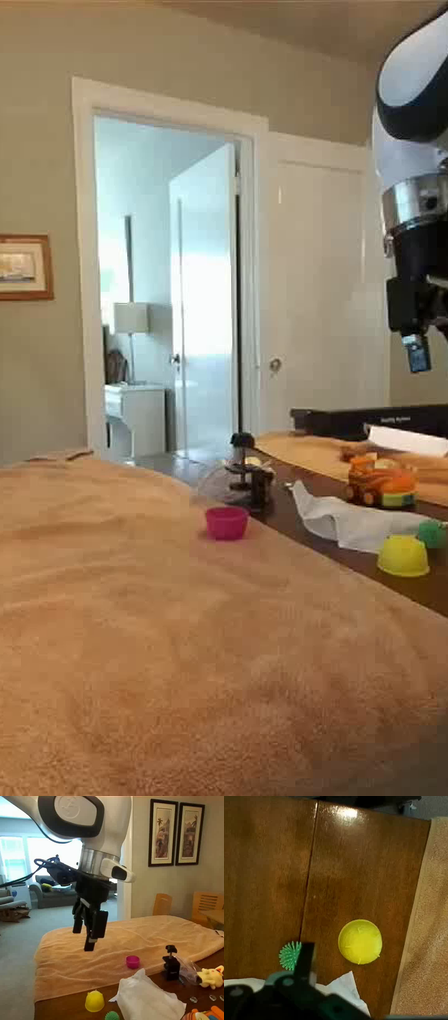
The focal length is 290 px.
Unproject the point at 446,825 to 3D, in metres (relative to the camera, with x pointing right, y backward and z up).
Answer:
(0.150, -0.393, 0.112)

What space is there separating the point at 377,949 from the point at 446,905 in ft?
0.389

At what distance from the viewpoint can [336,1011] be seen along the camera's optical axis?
3.53 inches

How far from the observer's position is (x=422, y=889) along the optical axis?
397 mm

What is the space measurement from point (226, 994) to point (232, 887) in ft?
0.951

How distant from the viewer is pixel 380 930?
1.302ft

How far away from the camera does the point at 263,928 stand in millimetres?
382

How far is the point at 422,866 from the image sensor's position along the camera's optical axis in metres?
0.394

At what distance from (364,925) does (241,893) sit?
16.4 centimetres

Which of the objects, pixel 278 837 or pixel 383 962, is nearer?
pixel 278 837

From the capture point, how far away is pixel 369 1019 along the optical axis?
8.7 cm

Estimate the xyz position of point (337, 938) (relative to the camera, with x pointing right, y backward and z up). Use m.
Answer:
(0.001, -0.392, -0.041)

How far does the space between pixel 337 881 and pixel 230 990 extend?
0.290 metres

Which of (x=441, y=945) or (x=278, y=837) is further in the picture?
(x=441, y=945)

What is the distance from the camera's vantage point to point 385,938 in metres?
0.399

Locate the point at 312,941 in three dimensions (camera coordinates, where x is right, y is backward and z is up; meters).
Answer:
(-0.031, -0.389, -0.045)

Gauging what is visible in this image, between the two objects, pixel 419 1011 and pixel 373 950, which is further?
pixel 419 1011

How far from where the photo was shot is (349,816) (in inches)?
14.94

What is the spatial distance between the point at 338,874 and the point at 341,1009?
303 millimetres

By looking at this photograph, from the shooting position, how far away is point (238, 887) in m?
0.374

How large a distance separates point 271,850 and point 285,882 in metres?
0.044
